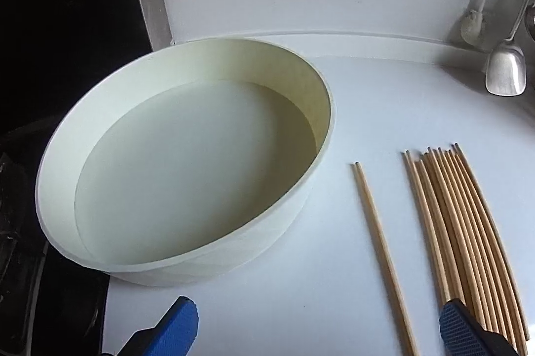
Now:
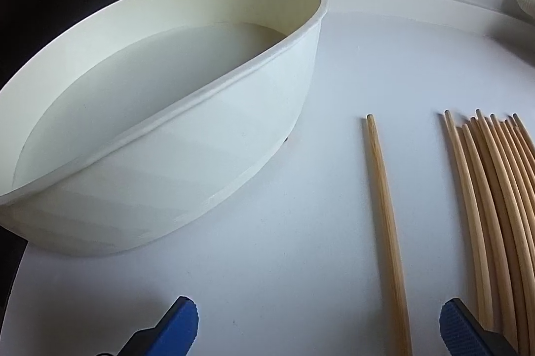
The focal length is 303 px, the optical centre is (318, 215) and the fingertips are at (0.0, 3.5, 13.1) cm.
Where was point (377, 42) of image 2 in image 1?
[350, 91]
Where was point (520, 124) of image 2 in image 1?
[460, 152]
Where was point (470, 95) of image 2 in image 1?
[422, 129]
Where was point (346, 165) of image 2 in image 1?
[349, 202]
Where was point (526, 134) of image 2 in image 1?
[465, 161]
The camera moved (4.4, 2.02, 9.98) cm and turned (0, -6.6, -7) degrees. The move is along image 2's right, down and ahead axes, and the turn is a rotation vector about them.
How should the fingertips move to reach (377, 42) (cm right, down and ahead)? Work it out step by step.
Match in image 1: (350, 91)
Lens distortion: too large to triangulate
Depth ≈ 25.0 cm
Right of the camera ≈ 5.5 cm
Down from the camera ≈ -16.4 cm
From the fingertips = (right, down, depth) − fingertips = (5.5, -16.4, 25.0) − (0.0, 3.5, 13.1) = (5.5, -19.9, 11.9) cm
Would the fingertips close on that exact spot? no
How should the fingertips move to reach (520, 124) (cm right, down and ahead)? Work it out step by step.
Match in image 1: (460, 152)
Lens distortion: too large to triangulate
Depth ≈ 18.5 cm
Right of the camera ≈ 15.3 cm
Down from the camera ≈ -6.8 cm
From the fingertips = (right, down, depth) − fingertips = (15.3, -6.8, 18.5) − (0.0, 3.5, 13.1) = (15.3, -10.3, 5.4) cm
Would the fingertips close on that exact spot? no
